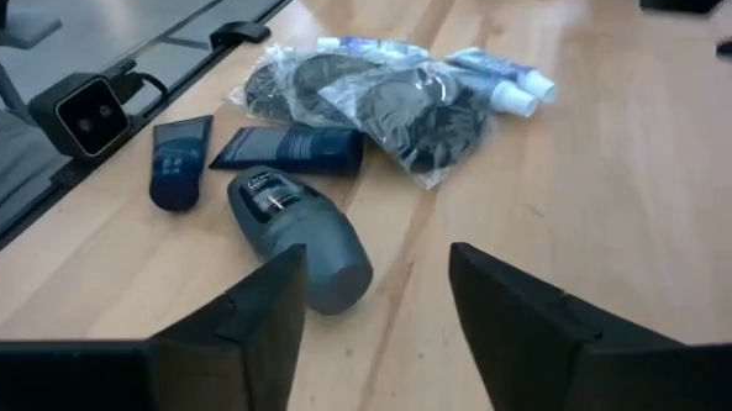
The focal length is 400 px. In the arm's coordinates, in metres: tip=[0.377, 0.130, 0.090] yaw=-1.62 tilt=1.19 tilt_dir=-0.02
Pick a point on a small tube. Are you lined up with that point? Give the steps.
Small tube: pixel (300, 149)
Where the gripper would land if lowered straight down: (378, 392)
Offset right in the picture ≈ -0.040 m
Offset up in the picture ≈ 0.133 m
Picture right, in the arm's axes = (cos(yaw), sin(yaw)) = (cos(-1.62), sin(-1.62)) = (-0.049, -0.999)
Picture up, in the arm's axes = (-sin(yaw), cos(yaw)) = (0.999, -0.049)
Move = offset right × picture right + offset up × picture up = -0.040 × (-0.049, -0.999) + 0.133 × (0.999, -0.049) = (0.135, 0.033) m
Target = tip + move = (0.377, 0.130) + (0.135, 0.033) = (0.512, 0.163) m
Distance to move = √(0.135² + 0.033²) = 0.139 m
Lined up (within 0.02 m)? 0.139 ≥ 0.02, so no
